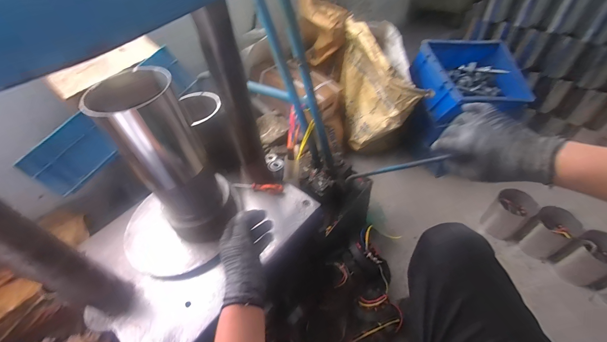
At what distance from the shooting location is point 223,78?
50.5cm

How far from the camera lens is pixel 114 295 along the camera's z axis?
0.54 metres

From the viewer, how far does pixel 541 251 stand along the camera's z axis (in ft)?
3.23

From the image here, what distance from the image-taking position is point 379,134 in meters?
1.18

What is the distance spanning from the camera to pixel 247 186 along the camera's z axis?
0.71m

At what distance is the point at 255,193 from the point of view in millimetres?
704

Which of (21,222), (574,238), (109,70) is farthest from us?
(574,238)

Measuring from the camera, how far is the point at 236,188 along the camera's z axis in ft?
2.30

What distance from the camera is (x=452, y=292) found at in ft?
1.79

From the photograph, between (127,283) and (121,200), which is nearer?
(127,283)

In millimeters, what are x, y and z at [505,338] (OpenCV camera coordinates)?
(366, 303, 498)

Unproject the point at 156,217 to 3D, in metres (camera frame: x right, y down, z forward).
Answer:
(-0.348, 0.110, 0.650)

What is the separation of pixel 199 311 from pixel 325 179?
0.47m

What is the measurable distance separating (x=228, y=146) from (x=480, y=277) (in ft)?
2.12

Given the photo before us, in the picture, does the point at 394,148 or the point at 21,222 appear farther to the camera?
the point at 394,148

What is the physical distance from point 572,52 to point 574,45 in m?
0.03

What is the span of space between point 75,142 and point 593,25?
6.108 ft

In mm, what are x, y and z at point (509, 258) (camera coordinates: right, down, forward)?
(775, 327, 1032)

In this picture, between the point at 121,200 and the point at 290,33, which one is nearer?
the point at 290,33

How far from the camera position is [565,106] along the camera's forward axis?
50.20 inches

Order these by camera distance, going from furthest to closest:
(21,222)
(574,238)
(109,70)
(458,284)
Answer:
(574,238)
(109,70)
(458,284)
(21,222)

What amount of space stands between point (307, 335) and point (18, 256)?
2.242 feet

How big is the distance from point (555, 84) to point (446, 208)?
77.0cm
